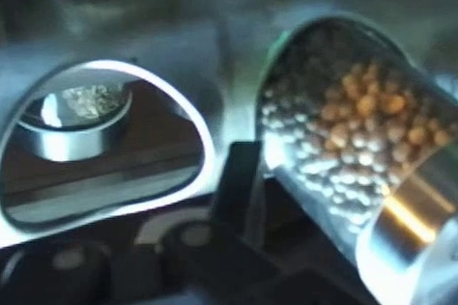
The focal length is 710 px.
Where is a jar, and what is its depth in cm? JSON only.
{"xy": [425, 193], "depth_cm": 12.9}
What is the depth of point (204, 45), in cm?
15.5
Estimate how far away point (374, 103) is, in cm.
14.3
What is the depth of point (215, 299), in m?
0.099
